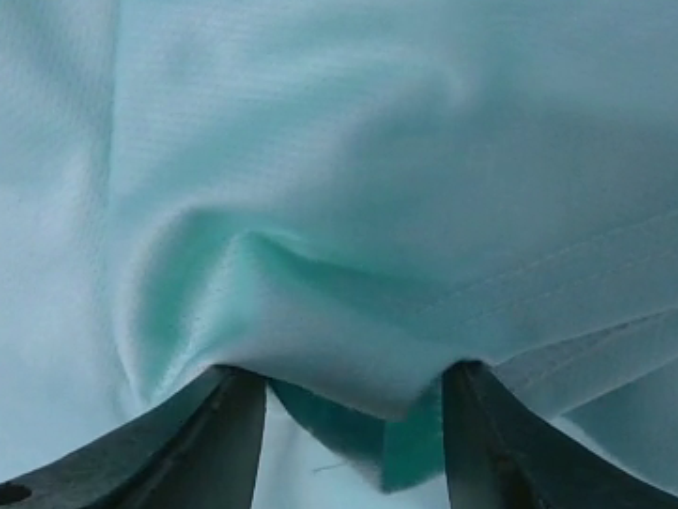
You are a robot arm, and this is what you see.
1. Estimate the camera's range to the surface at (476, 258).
0.137 metres.
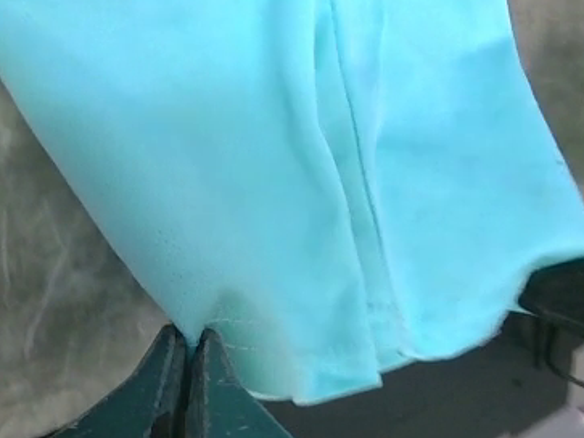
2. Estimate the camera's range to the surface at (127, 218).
0.183 metres.
